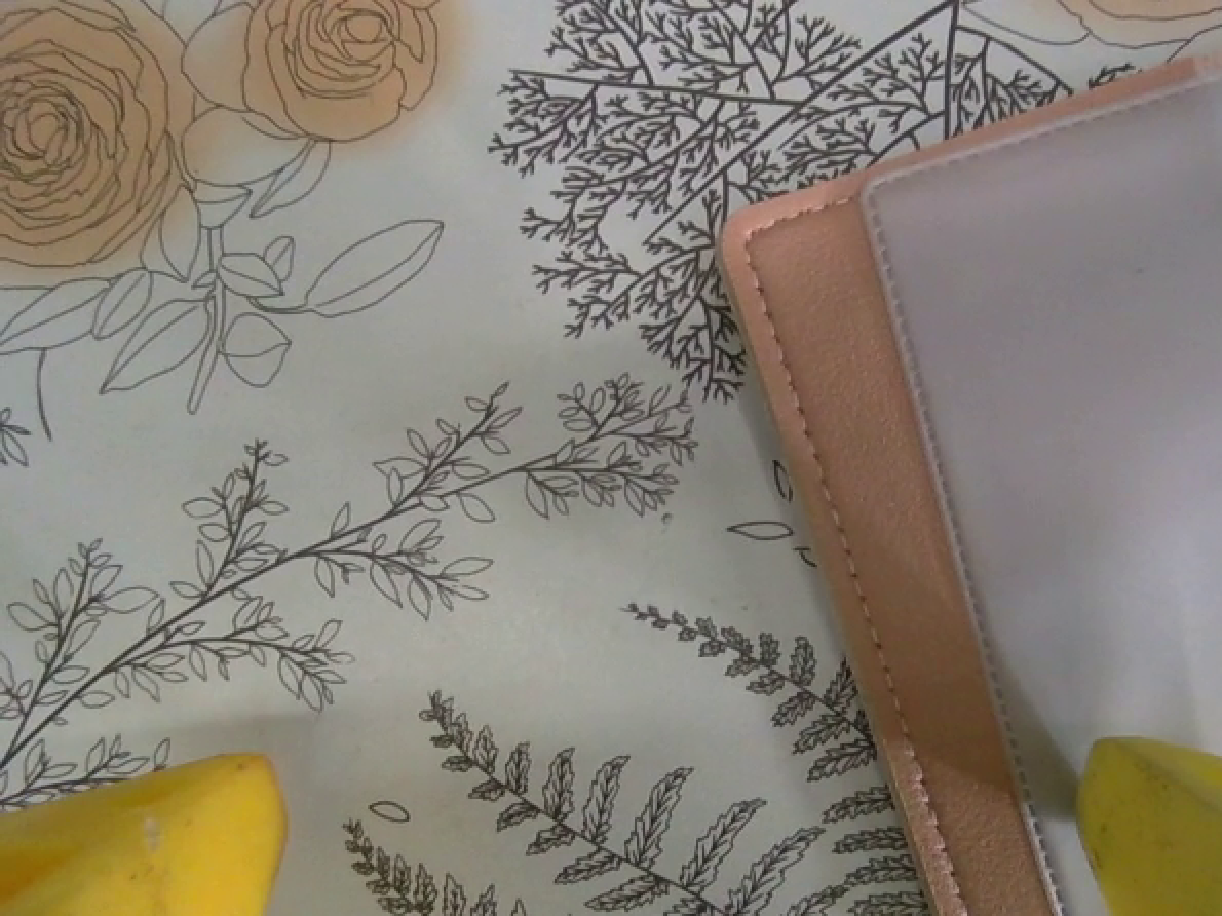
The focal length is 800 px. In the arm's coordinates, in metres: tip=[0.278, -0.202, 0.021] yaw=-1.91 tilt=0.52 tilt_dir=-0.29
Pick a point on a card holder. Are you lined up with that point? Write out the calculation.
Card holder: pixel (1034, 329)
Spot straight below the gripper: (680, 770)
Gap right in the picture ≈ 0.044 m
Gap up in the picture ≈ 0.054 m
Picture right, in the arm's axes = (cos(yaw), sin(yaw)) = (cos(-1.91), sin(-1.91)) = (-0.333, -0.943)
Picture up, in the arm's axes = (-sin(yaw), cos(yaw)) = (0.943, -0.333)
Move = gap right * picture right + gap up * picture up = 0.044 * (-0.333, -0.943) + 0.054 * (0.943, -0.333) = (0.036, -0.059) m
New position = tip + move = (0.278, -0.202) + (0.036, -0.059) = (0.314, -0.261) m
Distance to move = sqrt(0.036^2 + (-0.059)^2) = 0.069 m
Lined up (within 0.02 m)? 0.069 >= 0.02, so no
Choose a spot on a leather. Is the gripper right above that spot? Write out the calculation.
Leather: pixel (795, 251)
Spot straight below the gripper: (680, 770)
Gap right in the picture ≈ 0.015 m
Gap up in the picture ≈ 0.064 m
Picture right, in the arm's axes = (cos(yaw), sin(yaw)) = (cos(-1.91), sin(-1.91)) = (-0.333, -0.943)
Picture up, in the arm's axes = (-sin(yaw), cos(yaw)) = (0.943, -0.333)
Move = gap right * picture right + gap up * picture up = 0.015 * (-0.333, -0.943) + 0.064 * (0.943, -0.333) = (0.055, -0.035) m
New position = tip + move = (0.278, -0.202) + (0.055, -0.035) = (0.333, -0.237) m
Distance to move = sqrt(0.055^2 + (-0.035)^2) = 0.065 m
Lined up (within 0.02 m)? 0.065 >= 0.02, so no
